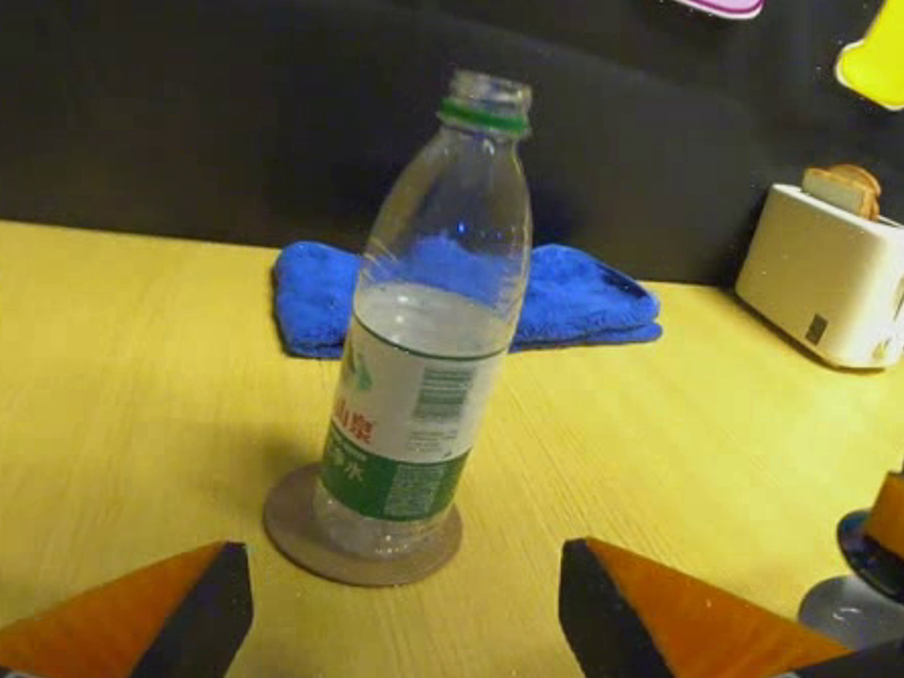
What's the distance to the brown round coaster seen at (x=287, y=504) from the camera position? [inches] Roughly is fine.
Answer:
roughly 12 inches
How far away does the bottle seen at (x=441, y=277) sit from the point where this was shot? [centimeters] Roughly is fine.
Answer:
roughly 22 centimeters
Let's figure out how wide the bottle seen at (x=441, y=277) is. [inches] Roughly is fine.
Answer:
roughly 2 inches
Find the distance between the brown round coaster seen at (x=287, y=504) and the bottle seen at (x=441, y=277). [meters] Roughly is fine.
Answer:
roughly 0.17 meters
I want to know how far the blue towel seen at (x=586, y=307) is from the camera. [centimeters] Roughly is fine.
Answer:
roughly 53 centimeters
